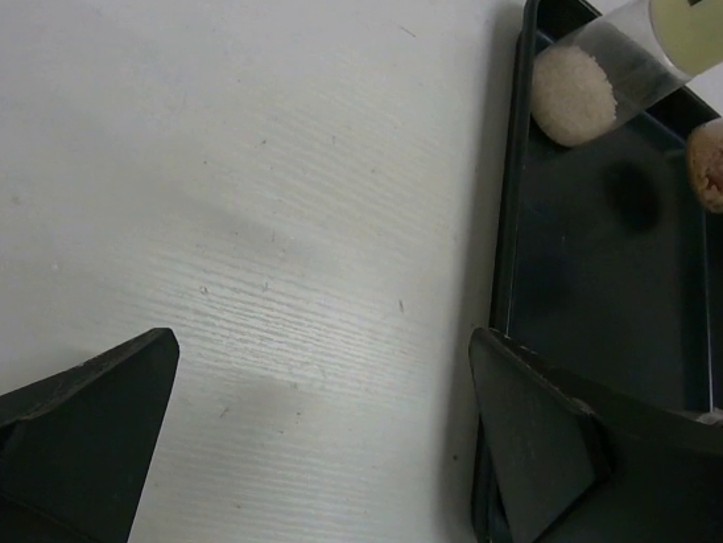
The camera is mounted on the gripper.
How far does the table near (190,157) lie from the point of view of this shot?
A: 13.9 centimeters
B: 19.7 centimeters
B
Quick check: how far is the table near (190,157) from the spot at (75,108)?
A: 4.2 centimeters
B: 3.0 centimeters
A
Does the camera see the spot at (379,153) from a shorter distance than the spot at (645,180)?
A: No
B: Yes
B
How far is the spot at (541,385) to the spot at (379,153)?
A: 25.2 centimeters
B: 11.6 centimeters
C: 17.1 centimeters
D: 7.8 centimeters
C
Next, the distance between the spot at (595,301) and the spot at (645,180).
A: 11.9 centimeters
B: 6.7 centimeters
A
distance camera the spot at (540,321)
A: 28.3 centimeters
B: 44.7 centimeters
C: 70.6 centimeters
A
